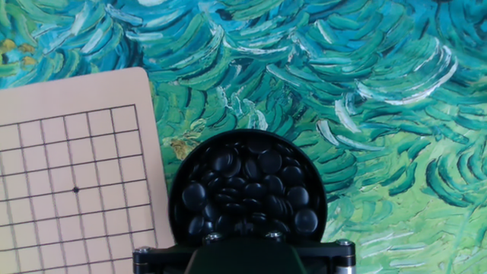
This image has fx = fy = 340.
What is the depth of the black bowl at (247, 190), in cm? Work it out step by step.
True size ≈ 12.4 cm
Opposite edges: (172, 188), (322, 184)
Size in pixels = √((322 − 172)² + (188 − 184)²) = 150 px
Depth = focal length × true size / size in pixels = 340 × 12.4 / 150 = 28.1 cm
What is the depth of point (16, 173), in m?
0.331
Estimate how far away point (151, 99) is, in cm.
32.7
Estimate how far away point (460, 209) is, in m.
0.321
